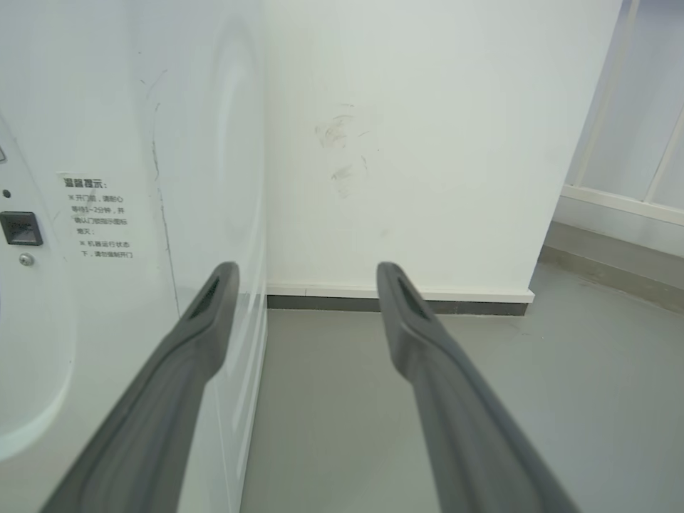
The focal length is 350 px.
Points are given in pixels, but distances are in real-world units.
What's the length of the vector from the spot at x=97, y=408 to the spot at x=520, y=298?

984 millimeters.

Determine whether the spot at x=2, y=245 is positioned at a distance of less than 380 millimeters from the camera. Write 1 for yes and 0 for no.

1

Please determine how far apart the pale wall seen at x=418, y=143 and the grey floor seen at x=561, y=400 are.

609 millimeters.

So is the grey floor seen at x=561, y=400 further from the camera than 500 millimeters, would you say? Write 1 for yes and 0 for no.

1

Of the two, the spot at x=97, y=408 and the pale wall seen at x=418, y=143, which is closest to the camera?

The spot at x=97, y=408.

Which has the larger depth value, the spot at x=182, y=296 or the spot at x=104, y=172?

The spot at x=182, y=296.

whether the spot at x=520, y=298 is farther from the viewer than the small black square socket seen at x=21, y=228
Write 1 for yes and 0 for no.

1

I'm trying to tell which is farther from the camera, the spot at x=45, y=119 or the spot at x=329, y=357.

The spot at x=329, y=357.

